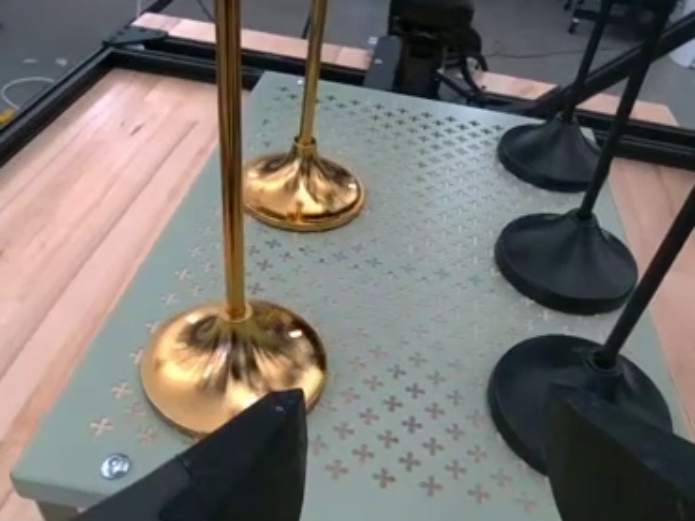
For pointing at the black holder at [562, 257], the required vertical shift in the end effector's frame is down.
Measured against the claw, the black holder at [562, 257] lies right.
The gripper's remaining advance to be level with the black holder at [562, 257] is 0.180 m.
